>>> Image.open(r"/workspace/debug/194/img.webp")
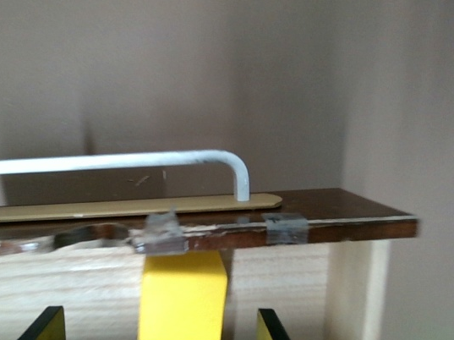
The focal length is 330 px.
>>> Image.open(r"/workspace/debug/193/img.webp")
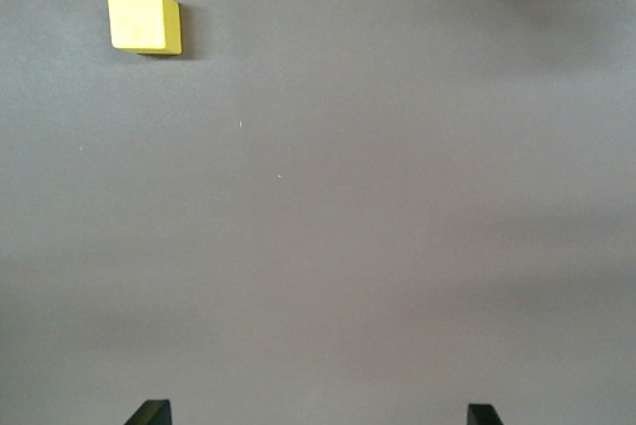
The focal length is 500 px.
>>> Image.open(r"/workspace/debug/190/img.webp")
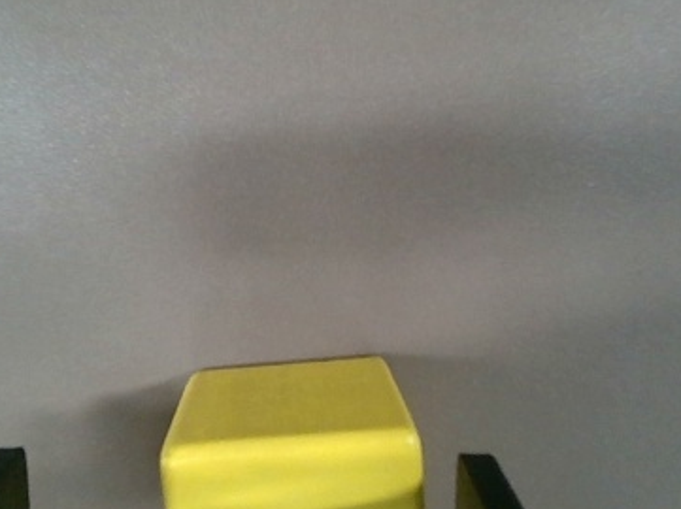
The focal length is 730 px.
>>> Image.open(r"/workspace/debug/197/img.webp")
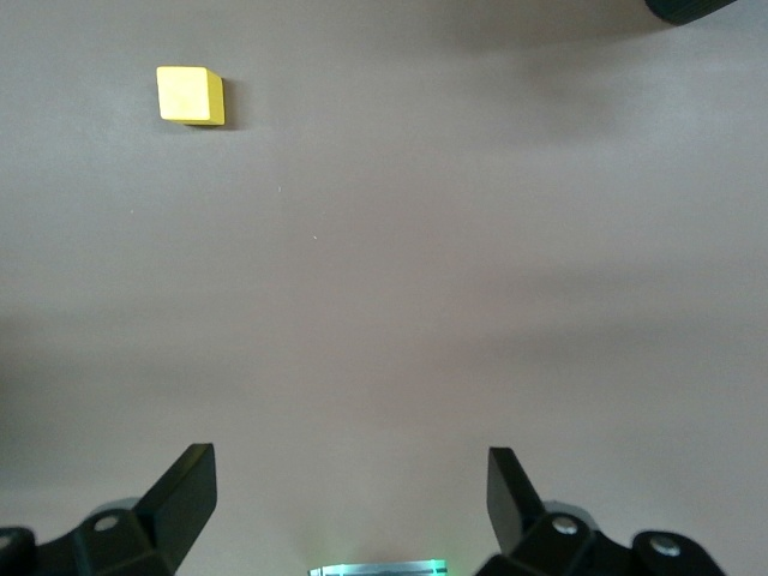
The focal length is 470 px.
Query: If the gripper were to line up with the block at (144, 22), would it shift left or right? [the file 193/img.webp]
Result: Left.
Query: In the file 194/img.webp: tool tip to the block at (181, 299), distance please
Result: 2 centimetres.
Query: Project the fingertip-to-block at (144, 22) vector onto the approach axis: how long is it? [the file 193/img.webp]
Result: 32 centimetres.
